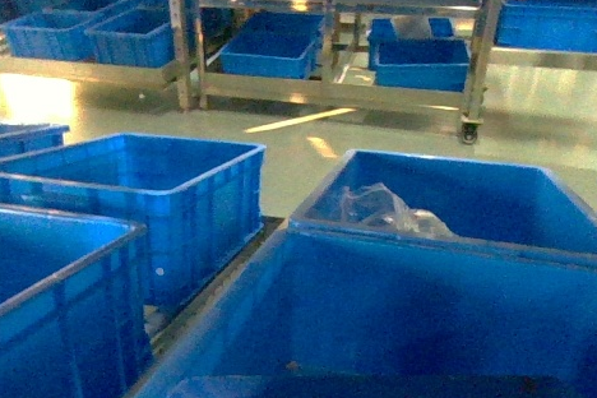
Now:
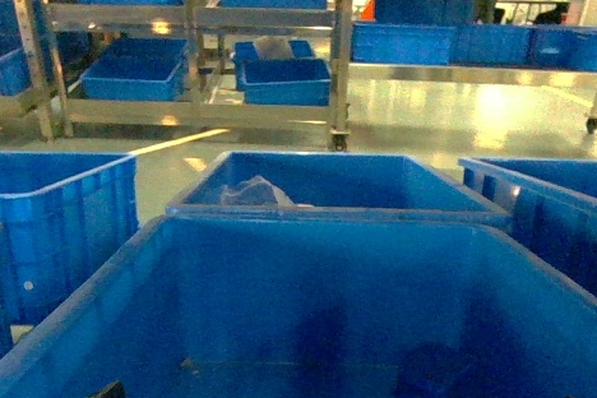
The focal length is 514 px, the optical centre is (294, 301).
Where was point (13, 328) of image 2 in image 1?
[144, 310]
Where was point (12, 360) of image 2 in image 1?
[154, 384]
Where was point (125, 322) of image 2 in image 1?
[244, 338]
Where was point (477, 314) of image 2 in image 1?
[591, 366]
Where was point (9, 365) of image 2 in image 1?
[152, 389]
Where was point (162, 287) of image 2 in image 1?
[278, 300]
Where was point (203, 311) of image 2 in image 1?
[312, 321]
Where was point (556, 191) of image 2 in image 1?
out of view
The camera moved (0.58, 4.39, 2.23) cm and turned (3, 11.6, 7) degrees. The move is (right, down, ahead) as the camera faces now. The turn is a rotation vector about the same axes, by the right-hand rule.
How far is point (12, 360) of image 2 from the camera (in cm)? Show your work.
In image 1: (154, 384)
Lens distortion: small
With the camera's turn undone = (154, 384) rotated by (-3, -11.6, -7) degrees = (46, 444)
Shift in y = 444 - 360 = 84 px
Pixels from centre = 444 - 301 = 143 px
Depth = (focal length · move down - pixels from centre · move ahead) / shift = (514 · 4.39 - 143 · 2.23) / 84 = (2256.46 - 318.89) / 84 = 1937.57 / 84 = 23.1 cm
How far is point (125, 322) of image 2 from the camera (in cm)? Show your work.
In image 1: (244, 338)
Lens distortion: small
With the camera's turn undone = (244, 338) rotated by (-3, -11.6, -7) degrees = (142, 380)
Shift in y = 380 - 322 = 58 px
Pixels from centre = 380 - 301 = 79 px
Depth = (focal length · move down - pixels from centre · move ahead) / shift = (514 · 4.39 - 79 · 2.23) / 58 = (2256.46 - 176.17) / 58 = 2080.29 / 58 = 35.9 cm
